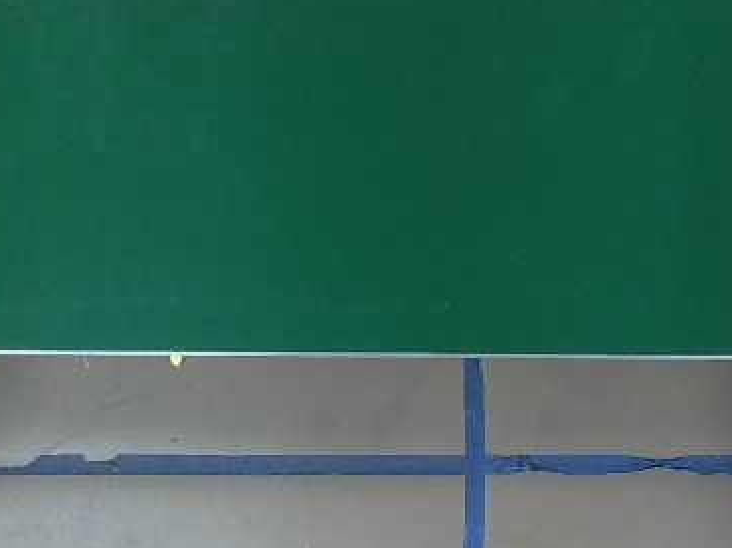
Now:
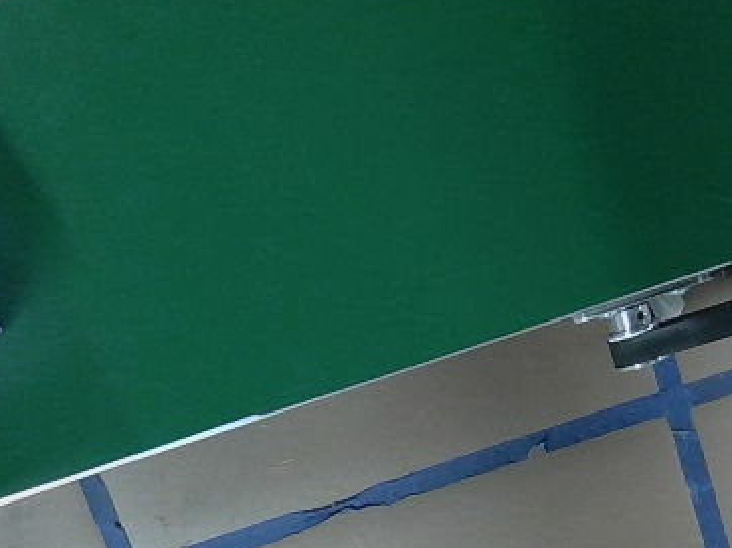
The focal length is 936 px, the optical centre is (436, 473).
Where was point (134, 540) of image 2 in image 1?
[489, 435]
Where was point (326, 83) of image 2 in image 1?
out of view
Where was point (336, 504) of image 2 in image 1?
[660, 460]
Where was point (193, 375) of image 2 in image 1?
[664, 308]
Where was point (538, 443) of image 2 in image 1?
out of view
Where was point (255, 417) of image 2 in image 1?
[697, 355]
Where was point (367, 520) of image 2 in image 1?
[678, 481]
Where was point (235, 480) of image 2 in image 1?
[588, 413]
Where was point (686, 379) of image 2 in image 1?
out of view
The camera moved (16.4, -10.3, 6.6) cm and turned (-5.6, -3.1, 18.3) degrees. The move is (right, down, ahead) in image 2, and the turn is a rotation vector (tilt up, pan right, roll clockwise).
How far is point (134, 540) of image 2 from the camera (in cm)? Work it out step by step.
Match in image 1: (489, 435)
Lens distortion: small
With the camera's turn undone = (489, 435) rotated by (5.6, 3.1, -18.3) degrees = (510, 321)
Parallax in x = 510 - 134 = 376 px
Pixels from centre = 510 - 436 = 74 px
Depth = (focal length * move right - pixels from centre * move ahead) / parallax = (936 * 16.4 - 74 * 6.6) / 376 = (15350.4 - 488.4) / 376 = 14862 / 376 = 39.5 cm
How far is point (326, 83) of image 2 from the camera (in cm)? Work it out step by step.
Match in image 1: out of view, so can't triangulate
Depth by eye: about 29.8 cm
